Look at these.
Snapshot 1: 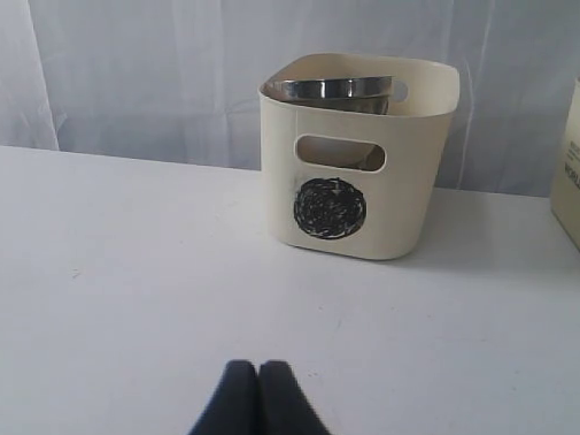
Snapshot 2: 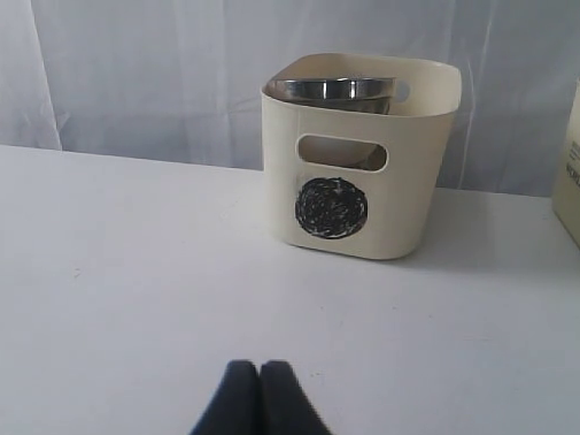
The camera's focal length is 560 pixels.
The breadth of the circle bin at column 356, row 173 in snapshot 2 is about 182 millimeters.
